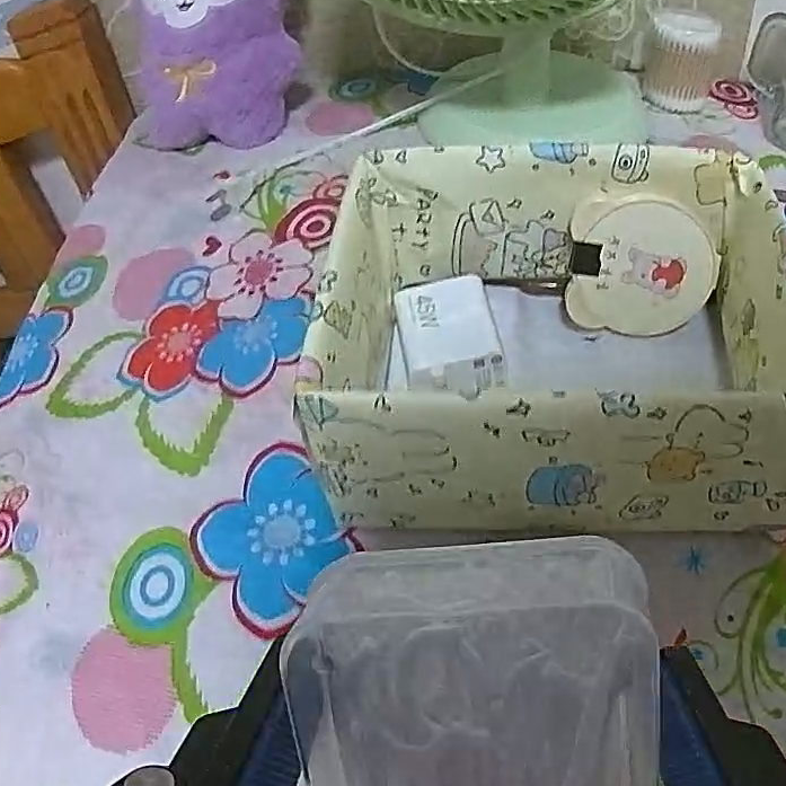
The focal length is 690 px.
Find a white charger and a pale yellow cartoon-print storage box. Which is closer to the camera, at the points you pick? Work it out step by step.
White charger: pixel (442, 318), depth ≈ 32.7 cm
Pale yellow cartoon-print storage box: pixel (617, 456), depth ≈ 24.1 cm
Depths: 24.1 < 32.7
Closer to the camera: pale yellow cartoon-print storage box
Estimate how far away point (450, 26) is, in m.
0.347
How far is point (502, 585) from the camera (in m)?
0.106
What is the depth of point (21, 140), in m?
0.512
